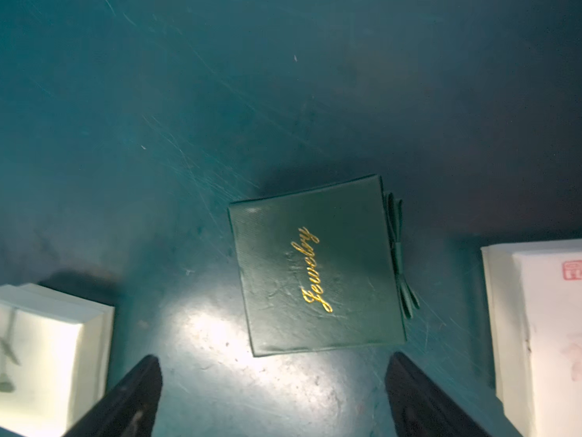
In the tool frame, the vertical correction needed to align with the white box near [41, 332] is 54 millimeters down.
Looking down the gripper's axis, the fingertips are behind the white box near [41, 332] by 69 millimeters.
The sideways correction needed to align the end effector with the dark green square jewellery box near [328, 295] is 29 millimeters to the right.
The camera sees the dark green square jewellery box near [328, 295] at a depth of 144 millimeters.
